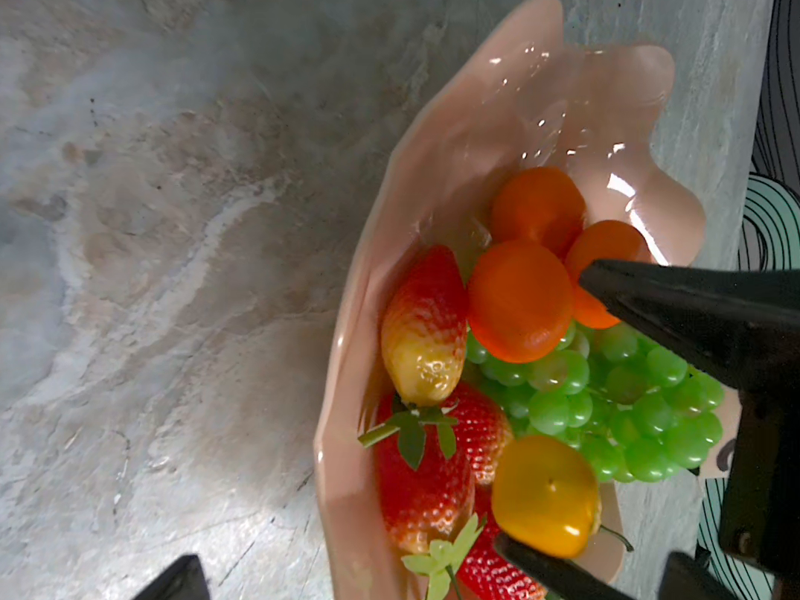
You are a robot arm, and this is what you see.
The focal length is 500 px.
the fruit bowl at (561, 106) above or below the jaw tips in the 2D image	above
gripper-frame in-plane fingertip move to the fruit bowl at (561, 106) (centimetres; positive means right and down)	5.3, -5.7
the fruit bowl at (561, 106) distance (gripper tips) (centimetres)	17.5
